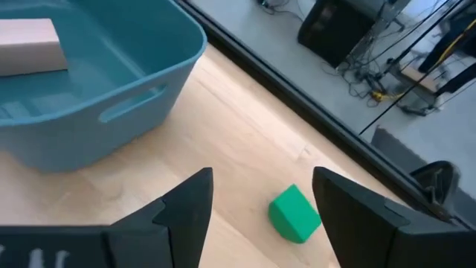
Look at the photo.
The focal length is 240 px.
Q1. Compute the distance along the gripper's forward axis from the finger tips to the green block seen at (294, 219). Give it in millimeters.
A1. 54 mm

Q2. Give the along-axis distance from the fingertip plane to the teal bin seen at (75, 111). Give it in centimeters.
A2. 1.1 cm

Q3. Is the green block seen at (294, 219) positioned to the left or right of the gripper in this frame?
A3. right

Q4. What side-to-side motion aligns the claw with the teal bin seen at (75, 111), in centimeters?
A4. left 8.6 cm

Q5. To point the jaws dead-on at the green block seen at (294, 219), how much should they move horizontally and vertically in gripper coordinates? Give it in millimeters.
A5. right 33 mm, down 70 mm

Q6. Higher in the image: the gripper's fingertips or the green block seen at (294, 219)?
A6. the gripper's fingertips

